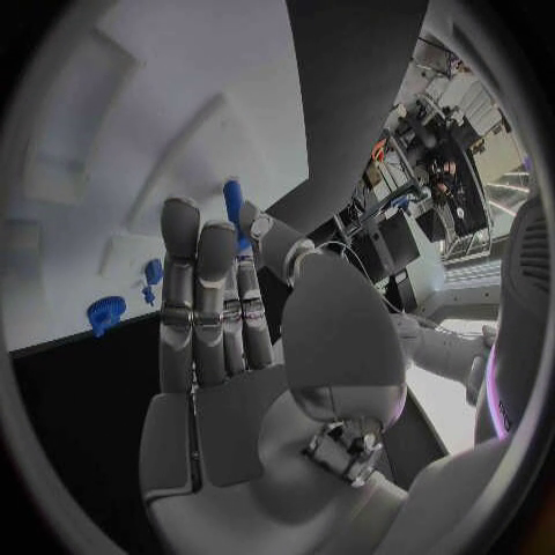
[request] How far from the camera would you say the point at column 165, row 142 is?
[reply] Roughly 2.6 inches.
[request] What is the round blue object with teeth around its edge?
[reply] It is a gear.
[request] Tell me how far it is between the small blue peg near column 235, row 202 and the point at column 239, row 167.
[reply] Approximately 1.2 inches.
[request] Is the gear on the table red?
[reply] No, it's blue.
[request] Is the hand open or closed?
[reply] Partly closed, thumb near the fingers.
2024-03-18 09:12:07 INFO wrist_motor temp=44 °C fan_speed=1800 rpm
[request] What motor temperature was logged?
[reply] The logged wrist motor temperature was 44 °C.
